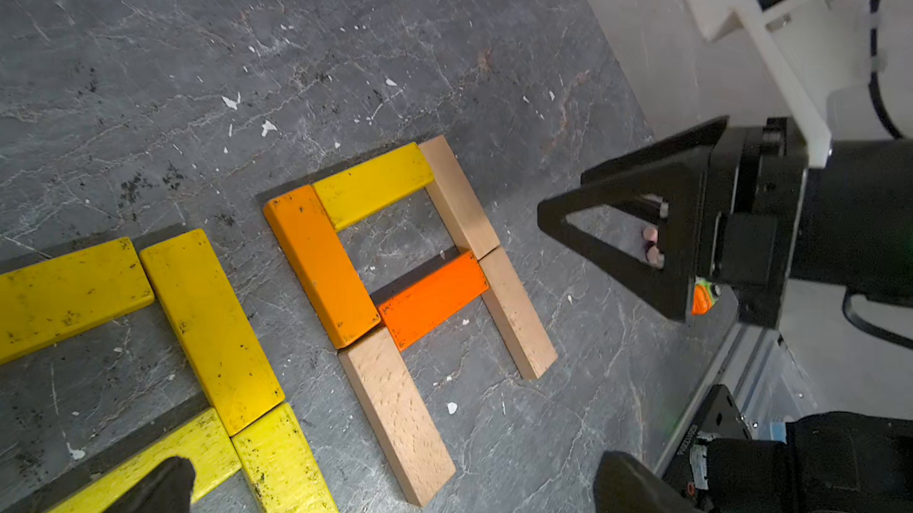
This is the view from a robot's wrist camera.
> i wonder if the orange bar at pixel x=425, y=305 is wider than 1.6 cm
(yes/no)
yes
